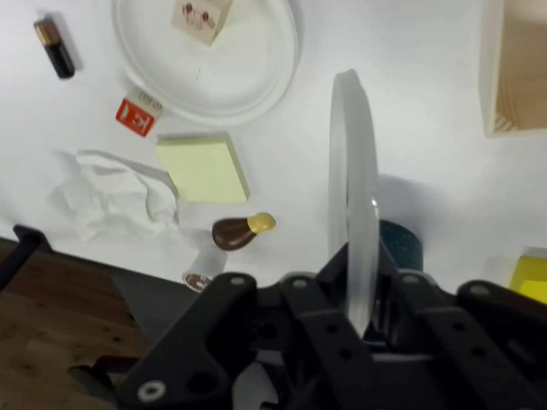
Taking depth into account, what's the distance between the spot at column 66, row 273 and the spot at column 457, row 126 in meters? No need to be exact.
Roughly 2.42 m in a straight line.

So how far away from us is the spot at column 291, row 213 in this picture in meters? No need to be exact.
Its depth is about 0.46 m.

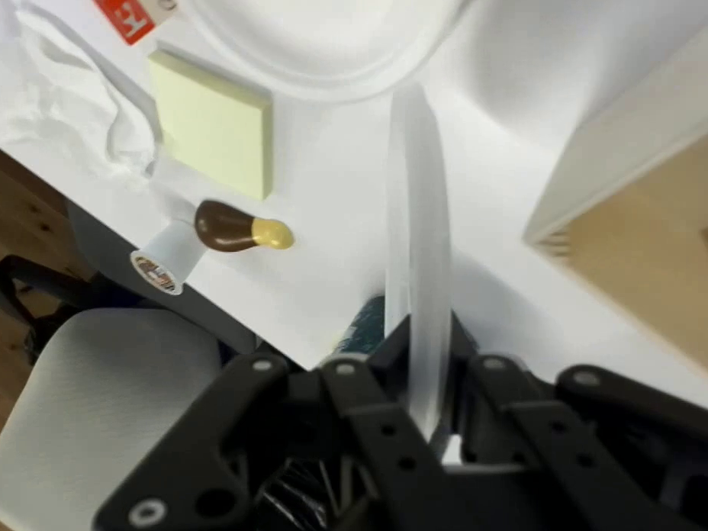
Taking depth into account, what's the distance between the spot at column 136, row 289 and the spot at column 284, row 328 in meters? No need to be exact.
Roughly 0.94 m in a straight line.

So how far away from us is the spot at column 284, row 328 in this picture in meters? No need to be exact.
Its depth is about 0.53 m.

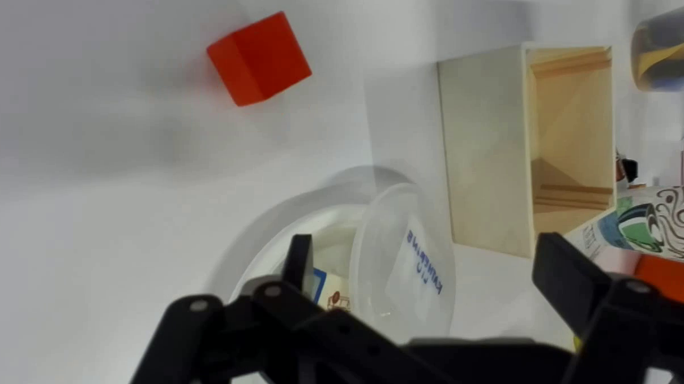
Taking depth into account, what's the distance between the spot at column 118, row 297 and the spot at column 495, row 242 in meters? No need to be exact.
Roughly 0.22 m in a straight line.

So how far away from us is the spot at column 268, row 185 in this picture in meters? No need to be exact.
Its depth is about 0.21 m.

